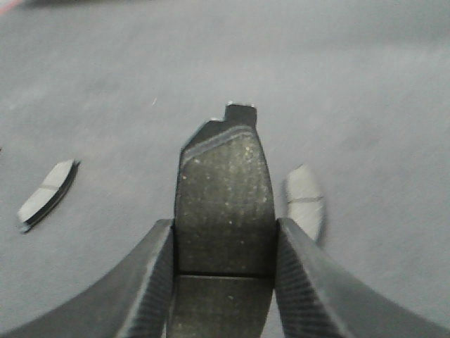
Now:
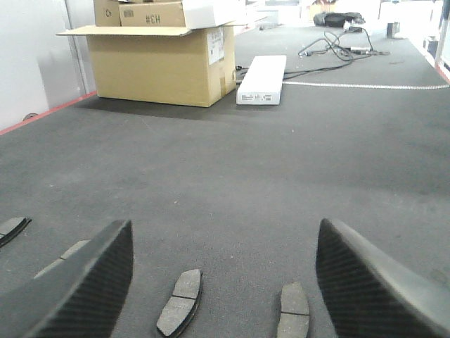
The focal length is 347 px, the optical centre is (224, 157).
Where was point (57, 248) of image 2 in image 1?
[37, 175]
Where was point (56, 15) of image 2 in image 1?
out of view
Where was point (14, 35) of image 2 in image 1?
out of view
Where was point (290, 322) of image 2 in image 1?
[301, 209]
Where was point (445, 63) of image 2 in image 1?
out of view
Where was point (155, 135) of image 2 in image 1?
[116, 26]
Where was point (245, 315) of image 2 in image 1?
hidden
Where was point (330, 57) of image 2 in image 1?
out of view
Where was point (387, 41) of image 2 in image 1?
out of view
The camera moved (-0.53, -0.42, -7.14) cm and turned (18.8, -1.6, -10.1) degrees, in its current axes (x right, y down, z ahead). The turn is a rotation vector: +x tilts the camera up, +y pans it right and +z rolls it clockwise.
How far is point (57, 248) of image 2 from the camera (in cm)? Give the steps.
Match in image 1: (37, 175)
Lens distortion: small
Corrected for the turn = (37, 175) rotated by (-18.8, 1.6, 10.1) degrees = (28, 259)
Disparity in x = 28 − 57 = -29 px
Pixels from centre = 28 − 224 = -196 px
Depth = (focal length × move right − pixels from centre × move ahead) / disparity = (347 × (-0.53) − (-196) × (-7.14)) / (-29) = (-183.91 − 1399.44) / (-29) = -1583.35 / (-29) = 54.6 cm
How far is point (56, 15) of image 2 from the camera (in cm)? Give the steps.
Match in image 1: out of view, so can't triangulate
Depth ≈ 123.7 cm
